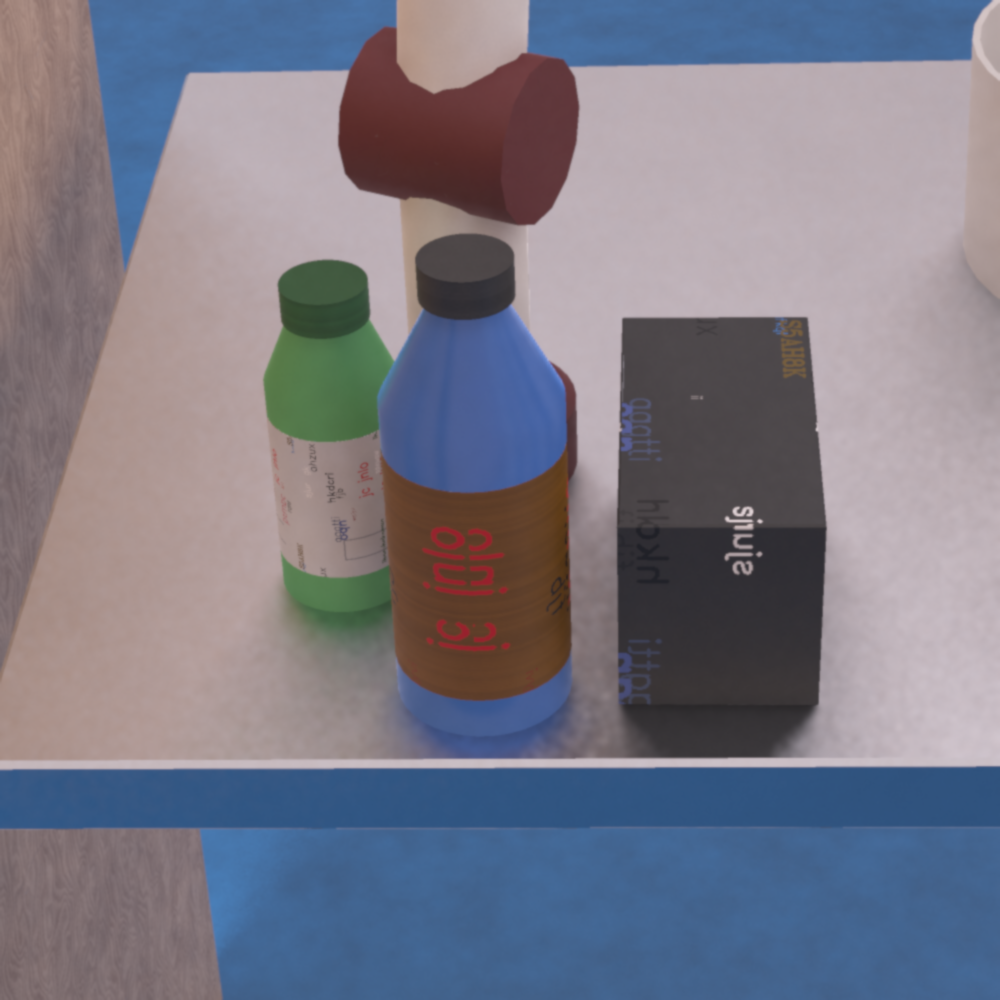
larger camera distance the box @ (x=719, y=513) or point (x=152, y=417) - Point (x=152, y=417)
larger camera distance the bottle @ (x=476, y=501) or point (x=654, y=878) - Point (x=654, y=878)
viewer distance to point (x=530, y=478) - 792mm
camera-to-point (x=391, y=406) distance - 791mm
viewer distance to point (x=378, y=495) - 879mm
